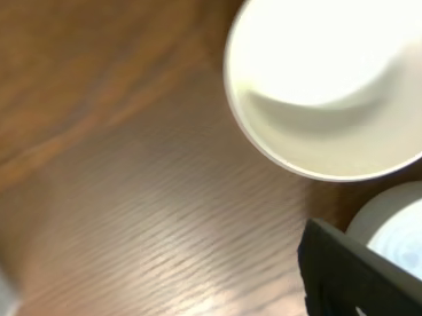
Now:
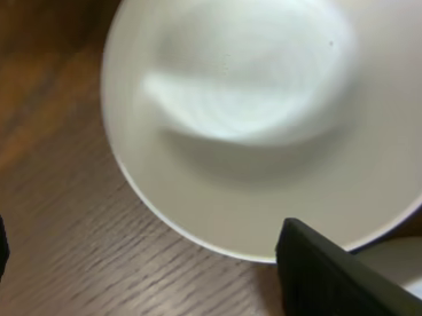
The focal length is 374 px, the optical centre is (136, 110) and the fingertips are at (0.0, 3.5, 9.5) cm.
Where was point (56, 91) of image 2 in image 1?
[175, 61]
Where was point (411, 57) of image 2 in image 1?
out of view
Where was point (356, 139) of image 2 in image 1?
[390, 107]
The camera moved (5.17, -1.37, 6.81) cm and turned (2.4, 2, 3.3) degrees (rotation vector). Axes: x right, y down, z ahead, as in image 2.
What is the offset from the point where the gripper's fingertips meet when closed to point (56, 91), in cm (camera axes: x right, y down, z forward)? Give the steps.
In image 1: (175, 61)
Lens distortion: small
With the camera's turn undone = (175, 61) rotated by (-2.4, -2, -3.3) degrees = (159, 75)
Shift in x = 159 − 56 = 103 px
Pixels from centre = 159 − 136 = 23 px
Depth = (focal length × move right − pixels from centre × move ahead) ÷ shift = (374 × 5.17 − 23 × 6.81) ÷ 103 = (1933.58 − 156.63) ÷ 103 = 1776.95 ÷ 103 = 17.3 cm
Right of the camera = (x − centre x) × depth ÷ focal length = (56 − 136) × 17.3 ÷ 374 = -3.7 cm
Down from the camera = (y − centre y) × depth ÷ focal length = (91 − 110) × 17.3 ÷ 374 = -0.9 cm
Offset = (right, down, depth) − fingertips = (-3.7, -0.9, 17.3) − (0.0, 3.5, 9.5) = (-3.7, -4.4, 7.8) cm
Is that point where the fingertips would close? no
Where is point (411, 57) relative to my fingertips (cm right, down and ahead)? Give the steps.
In image 1: out of view, so can't triangulate
Depth ≈ 13.8 cm
Right of the camera ≈ 10.3 cm
Down from the camera ≈ -2.0 cm
Offset = (right, down, depth) − fingertips = (10.3, -2.0, 13.8) − (0.0, 3.5, 9.5) = (10.3, -5.5, 4.3) cm
Is that point where the fingertips would close? no
